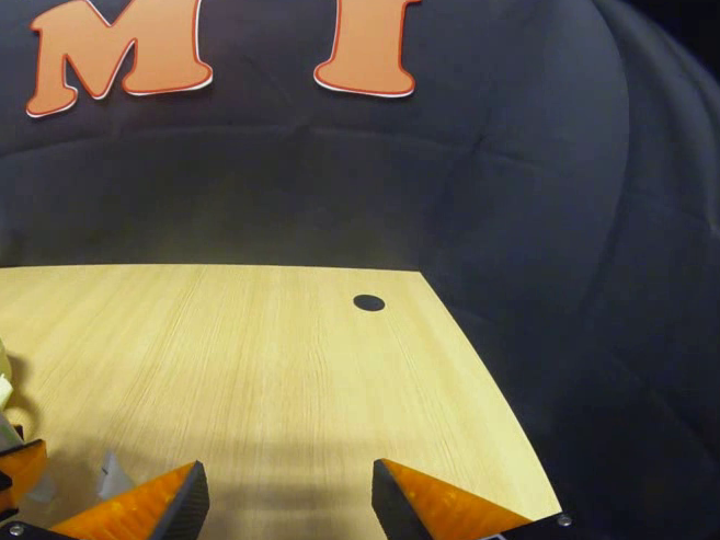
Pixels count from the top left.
What's the distance to the point at (86, 233) from the camera position? (Unit: centimeters)
54.4 centimetres

Estimate the camera's range to the point at (45, 242). (Unit: centimeters)
52.3 centimetres

What's the distance between the point at (45, 242) and the point at (345, 399)? (Unit: centimeters)
70.7 centimetres

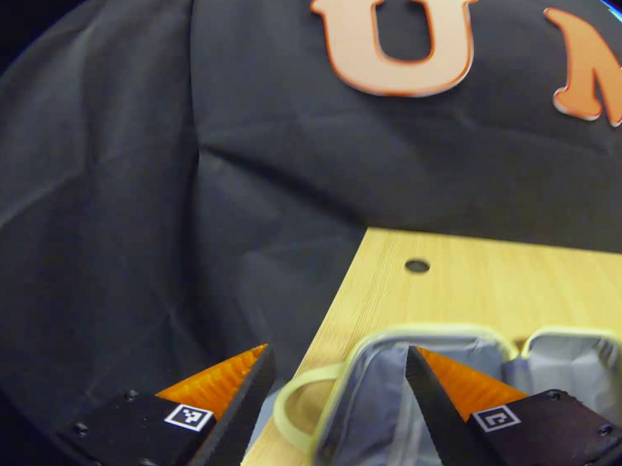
What's the distance to the point at (219, 423) from the camera position? (Unit: centimeters)
6.8 centimetres

Estimate the camera's range to the point at (539, 96). (Unit: centimeters)
30.2 centimetres

What's the distance between the point at (529, 81) and the point at (219, 423)? (Unit: centimeters)
64.0 centimetres

